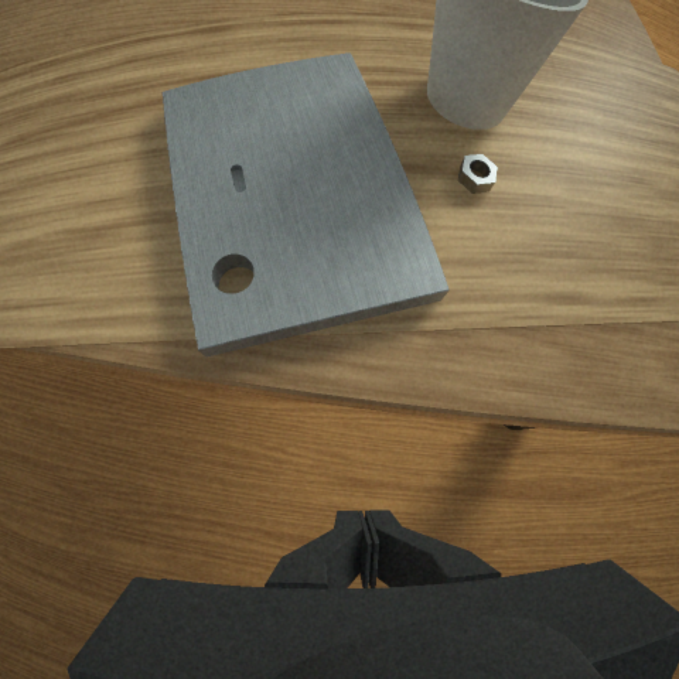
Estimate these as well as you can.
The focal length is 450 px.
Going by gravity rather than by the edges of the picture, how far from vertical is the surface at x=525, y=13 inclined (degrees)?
Approx. 6°
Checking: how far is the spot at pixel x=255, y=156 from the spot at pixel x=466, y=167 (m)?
Approx. 0.112 m
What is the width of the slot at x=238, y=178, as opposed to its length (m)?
Approx. 0.006 m
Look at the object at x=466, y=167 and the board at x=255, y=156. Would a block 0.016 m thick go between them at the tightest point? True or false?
True
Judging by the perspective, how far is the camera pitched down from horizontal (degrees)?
Approx. 76°
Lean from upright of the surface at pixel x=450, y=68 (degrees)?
Approx. 6°
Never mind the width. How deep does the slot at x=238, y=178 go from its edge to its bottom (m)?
Approx. 0.005 m
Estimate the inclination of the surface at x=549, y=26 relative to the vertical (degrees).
Approx. 7°
